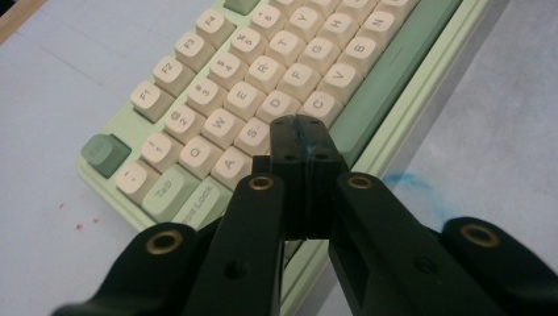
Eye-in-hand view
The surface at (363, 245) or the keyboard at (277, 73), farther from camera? The keyboard at (277, 73).
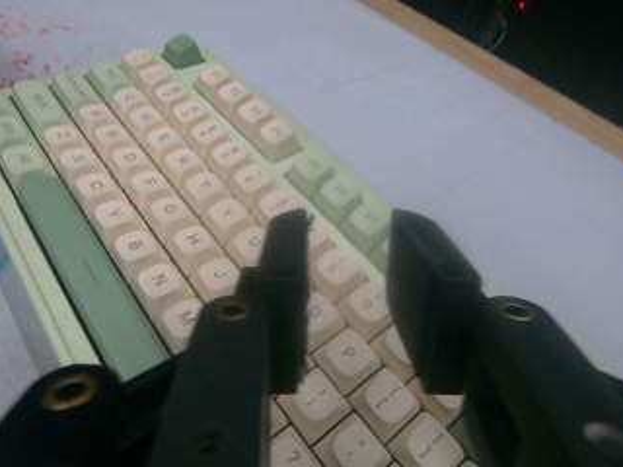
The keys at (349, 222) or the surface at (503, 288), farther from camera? The surface at (503, 288).
